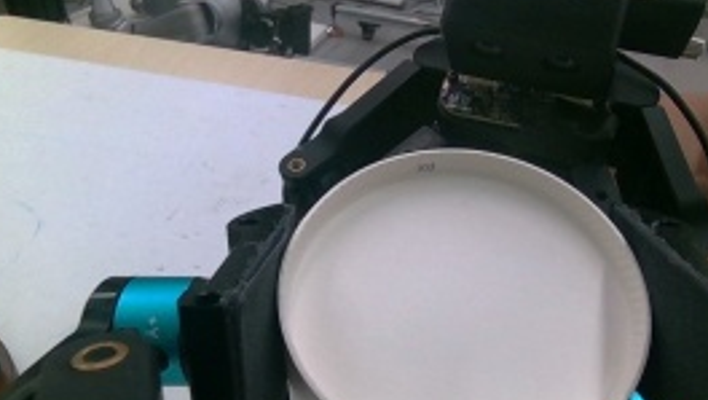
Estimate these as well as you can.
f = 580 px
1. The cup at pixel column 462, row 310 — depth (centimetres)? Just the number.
8.6
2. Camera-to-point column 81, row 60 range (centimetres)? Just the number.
56.0
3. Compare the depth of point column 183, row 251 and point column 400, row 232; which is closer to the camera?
point column 400, row 232
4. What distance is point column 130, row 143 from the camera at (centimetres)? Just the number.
43.3
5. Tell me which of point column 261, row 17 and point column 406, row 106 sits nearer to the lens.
point column 406, row 106
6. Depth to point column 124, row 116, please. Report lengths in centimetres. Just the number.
46.3
